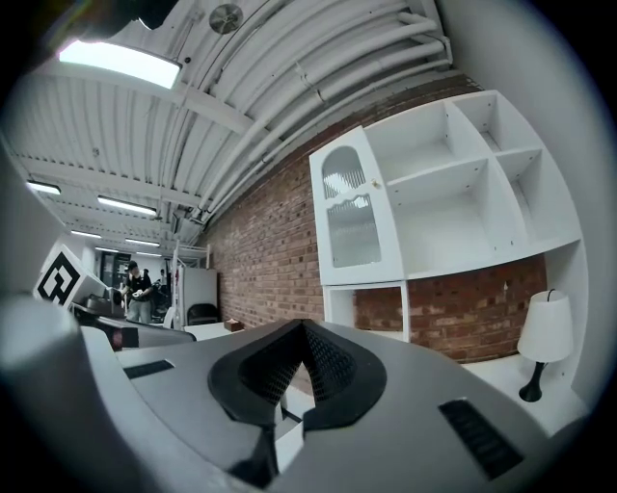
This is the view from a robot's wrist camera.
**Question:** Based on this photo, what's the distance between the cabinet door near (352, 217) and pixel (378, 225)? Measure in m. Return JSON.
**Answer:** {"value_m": 0.10}

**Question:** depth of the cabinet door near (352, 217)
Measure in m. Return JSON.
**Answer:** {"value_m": 0.51}

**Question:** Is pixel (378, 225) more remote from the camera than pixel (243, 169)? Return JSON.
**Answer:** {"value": false}

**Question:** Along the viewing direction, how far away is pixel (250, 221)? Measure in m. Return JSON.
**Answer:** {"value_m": 1.64}

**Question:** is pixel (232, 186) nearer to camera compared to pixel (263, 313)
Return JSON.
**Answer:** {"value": false}

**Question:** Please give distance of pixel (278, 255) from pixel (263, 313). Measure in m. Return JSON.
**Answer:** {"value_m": 0.57}

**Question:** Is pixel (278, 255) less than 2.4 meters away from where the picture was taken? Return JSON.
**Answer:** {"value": true}

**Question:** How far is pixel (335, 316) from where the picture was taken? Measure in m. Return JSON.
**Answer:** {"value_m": 0.54}

